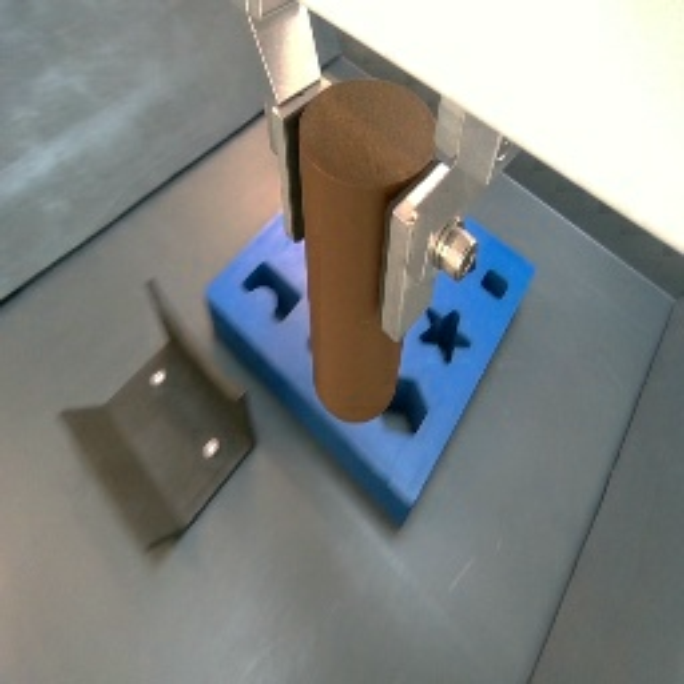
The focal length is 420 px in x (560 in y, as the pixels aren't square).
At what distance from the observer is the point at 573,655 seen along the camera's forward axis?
29.5cm

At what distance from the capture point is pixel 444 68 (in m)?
0.08

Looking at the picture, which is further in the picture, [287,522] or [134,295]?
[134,295]

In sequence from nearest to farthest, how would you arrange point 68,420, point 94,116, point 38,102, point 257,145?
point 68,420 < point 38,102 < point 94,116 < point 257,145

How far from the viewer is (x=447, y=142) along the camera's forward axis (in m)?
0.10

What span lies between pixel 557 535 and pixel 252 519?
0.846 feet

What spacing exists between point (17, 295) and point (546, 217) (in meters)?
0.60

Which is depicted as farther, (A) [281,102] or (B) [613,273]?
(B) [613,273]

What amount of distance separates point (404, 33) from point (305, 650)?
0.32 metres

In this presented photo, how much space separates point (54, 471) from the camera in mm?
353

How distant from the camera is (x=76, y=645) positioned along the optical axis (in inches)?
11.89

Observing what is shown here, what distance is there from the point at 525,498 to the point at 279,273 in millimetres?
267

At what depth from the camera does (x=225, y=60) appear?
0.54 meters

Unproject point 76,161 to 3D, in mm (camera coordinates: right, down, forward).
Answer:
(-280, -147, 448)

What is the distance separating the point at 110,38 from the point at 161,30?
0.191 feet

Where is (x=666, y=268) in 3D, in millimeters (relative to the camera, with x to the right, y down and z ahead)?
(370, -61, 459)

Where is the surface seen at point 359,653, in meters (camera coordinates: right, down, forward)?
(0.019, 0.174, 0.309)

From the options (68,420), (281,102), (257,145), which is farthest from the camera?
(257,145)

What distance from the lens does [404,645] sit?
31.2 cm

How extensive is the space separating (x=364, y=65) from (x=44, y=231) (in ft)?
1.49

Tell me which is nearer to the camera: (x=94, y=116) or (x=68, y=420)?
(x=68, y=420)

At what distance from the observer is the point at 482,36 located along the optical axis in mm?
69

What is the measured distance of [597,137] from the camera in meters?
0.06
